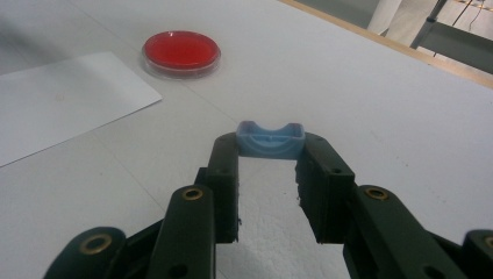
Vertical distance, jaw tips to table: 2.4 inches
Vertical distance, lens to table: 5.7 inches
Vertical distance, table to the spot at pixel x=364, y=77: 0.0 inches
